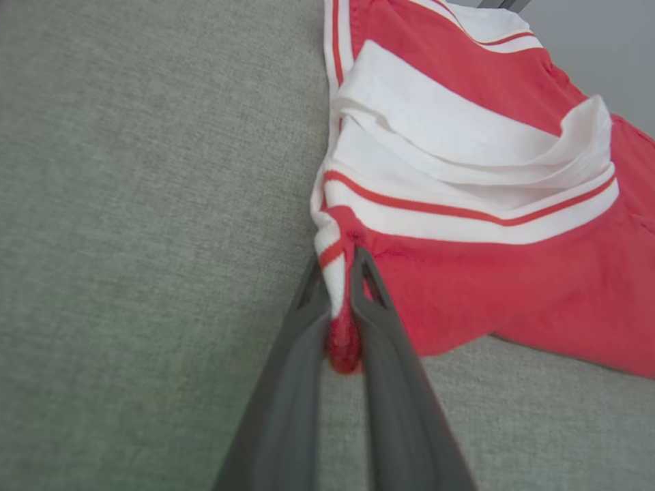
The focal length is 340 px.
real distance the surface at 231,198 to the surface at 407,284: 3 inches
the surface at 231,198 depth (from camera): 5 inches
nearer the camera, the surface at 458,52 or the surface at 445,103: The surface at 445,103
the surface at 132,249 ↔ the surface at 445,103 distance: 6 inches
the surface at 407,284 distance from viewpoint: 5 inches
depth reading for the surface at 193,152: 5 inches
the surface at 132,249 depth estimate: 4 inches
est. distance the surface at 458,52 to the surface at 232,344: 8 inches
